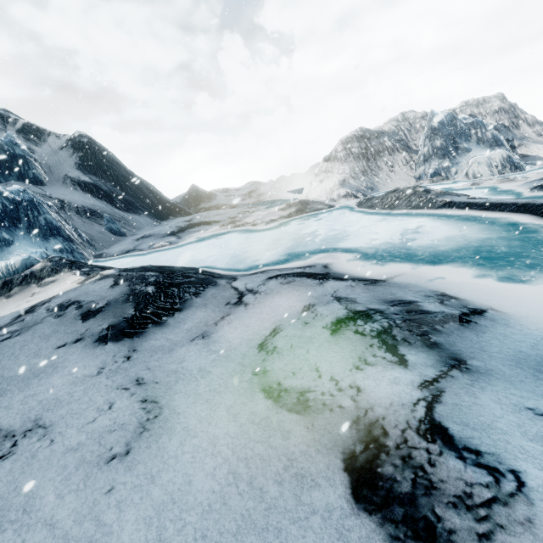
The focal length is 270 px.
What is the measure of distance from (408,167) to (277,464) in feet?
82.4

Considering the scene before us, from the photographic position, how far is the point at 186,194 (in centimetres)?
4447

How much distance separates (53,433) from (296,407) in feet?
9.58

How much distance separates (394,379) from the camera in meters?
2.81

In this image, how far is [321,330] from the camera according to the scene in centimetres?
400

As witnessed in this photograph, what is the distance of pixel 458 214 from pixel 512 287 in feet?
21.4

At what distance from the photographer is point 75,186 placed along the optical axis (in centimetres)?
2397

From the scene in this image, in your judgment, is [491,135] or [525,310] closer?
[525,310]

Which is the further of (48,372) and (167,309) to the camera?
(167,309)

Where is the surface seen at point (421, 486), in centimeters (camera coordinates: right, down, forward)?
(106, 153, 193)

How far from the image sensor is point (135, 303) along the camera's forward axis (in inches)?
244

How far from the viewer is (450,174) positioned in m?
19.2

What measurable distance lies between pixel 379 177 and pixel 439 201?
11438mm

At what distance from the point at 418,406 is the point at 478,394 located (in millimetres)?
617

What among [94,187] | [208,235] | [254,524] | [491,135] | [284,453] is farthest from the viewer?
[94,187]

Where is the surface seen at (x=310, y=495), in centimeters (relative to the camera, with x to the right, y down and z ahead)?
(31, 174, 212)

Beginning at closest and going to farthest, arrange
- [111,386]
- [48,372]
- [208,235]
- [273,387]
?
[273,387] < [111,386] < [48,372] < [208,235]

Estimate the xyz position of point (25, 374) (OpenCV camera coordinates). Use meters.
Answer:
(-4.14, 1.74, 4.58)

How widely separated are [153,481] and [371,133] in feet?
89.9

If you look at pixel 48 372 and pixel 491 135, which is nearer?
pixel 48 372

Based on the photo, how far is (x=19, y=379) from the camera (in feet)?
14.6

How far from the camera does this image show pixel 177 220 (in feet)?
93.5

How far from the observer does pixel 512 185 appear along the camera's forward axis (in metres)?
13.0
